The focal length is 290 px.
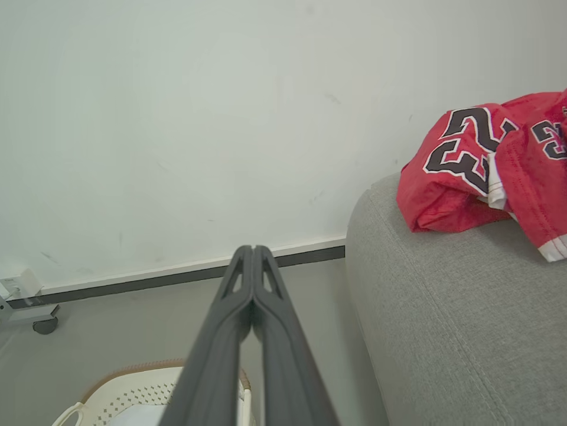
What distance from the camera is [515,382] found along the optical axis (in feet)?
0.623

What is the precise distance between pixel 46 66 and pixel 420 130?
82.1 centimetres

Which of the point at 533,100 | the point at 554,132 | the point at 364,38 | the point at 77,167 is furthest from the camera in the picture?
the point at 77,167

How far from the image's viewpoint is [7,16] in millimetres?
534

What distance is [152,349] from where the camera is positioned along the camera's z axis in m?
0.668

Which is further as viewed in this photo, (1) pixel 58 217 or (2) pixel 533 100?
(1) pixel 58 217

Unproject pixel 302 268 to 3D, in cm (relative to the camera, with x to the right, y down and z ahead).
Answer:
(5.3, 16.0, 83.3)

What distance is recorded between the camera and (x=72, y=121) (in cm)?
63.6

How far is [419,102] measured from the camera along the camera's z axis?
0.644 meters

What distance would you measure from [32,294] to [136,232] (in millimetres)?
450

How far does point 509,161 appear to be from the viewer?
267 mm

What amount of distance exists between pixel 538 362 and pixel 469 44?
613mm

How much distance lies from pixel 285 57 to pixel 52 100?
52.6 centimetres

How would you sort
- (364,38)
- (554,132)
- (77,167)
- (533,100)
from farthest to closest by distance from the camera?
(77,167)
(364,38)
(533,100)
(554,132)

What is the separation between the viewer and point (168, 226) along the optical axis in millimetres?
772

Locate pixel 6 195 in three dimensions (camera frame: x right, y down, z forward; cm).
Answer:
(-76.1, -5.2, 71.3)

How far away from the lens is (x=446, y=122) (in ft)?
1.083

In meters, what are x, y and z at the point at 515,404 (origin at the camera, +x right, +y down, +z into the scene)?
(0.151, 0.123, 0.182)

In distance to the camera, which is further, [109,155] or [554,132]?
[109,155]

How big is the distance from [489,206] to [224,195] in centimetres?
56.6

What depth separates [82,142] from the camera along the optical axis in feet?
2.164

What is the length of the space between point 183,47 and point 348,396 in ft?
2.425

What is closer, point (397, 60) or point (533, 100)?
point (533, 100)
